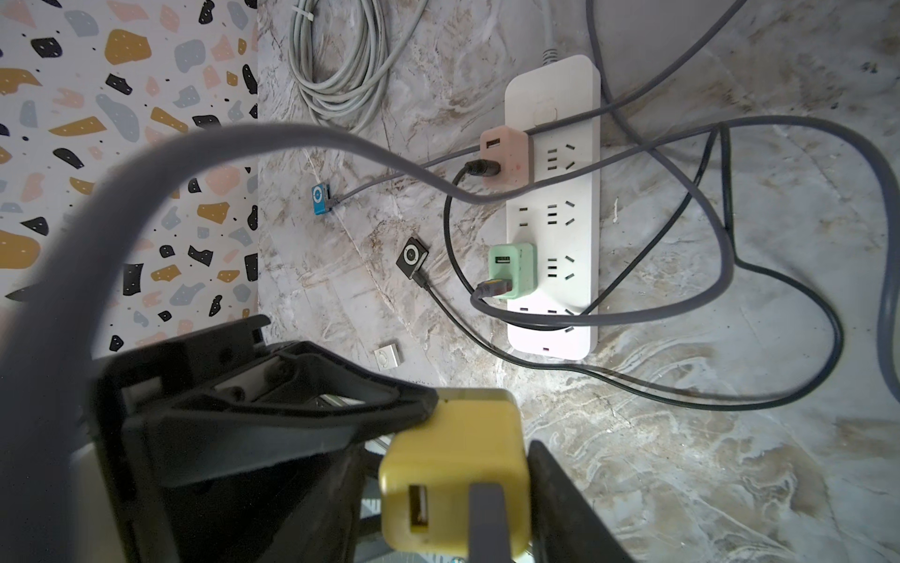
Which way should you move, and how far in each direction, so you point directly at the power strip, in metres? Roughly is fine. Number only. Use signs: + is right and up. 0.09, 0.01
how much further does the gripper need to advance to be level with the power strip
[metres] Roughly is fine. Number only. 0.20
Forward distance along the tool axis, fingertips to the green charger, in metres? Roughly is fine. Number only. 0.16
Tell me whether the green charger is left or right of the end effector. right
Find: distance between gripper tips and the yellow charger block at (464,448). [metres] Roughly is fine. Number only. 0.01
